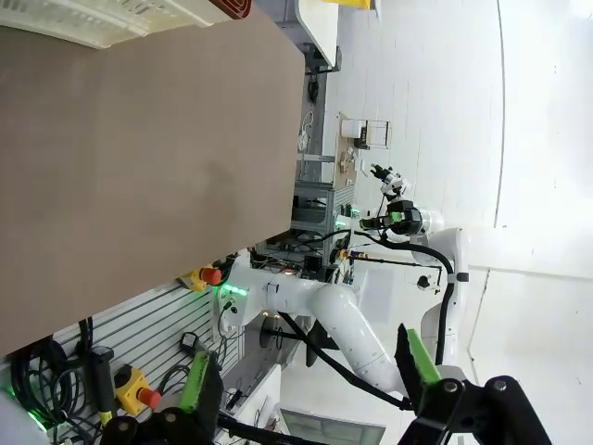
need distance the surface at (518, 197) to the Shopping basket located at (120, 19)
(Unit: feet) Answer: 14.1 ft.
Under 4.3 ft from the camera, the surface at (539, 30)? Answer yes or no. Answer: No.
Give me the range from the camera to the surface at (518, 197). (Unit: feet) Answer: 11.4 ft.
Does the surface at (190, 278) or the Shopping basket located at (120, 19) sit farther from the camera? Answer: The surface at (190, 278).
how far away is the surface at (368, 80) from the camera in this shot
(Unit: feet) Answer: 12.8 ft.
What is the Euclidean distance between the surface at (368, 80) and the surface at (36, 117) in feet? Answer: 13.8 ft.
